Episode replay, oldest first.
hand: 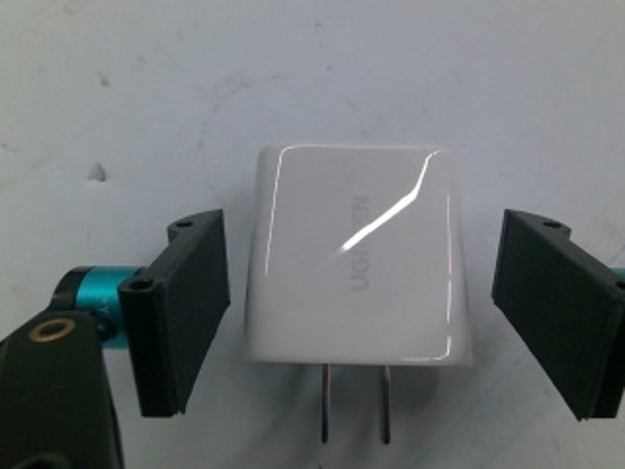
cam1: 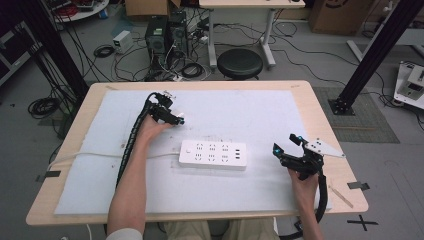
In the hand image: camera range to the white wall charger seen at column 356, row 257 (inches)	3.5
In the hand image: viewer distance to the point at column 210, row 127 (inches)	5.1
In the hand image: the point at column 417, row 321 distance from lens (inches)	3.4
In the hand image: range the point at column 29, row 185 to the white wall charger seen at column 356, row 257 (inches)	3.9
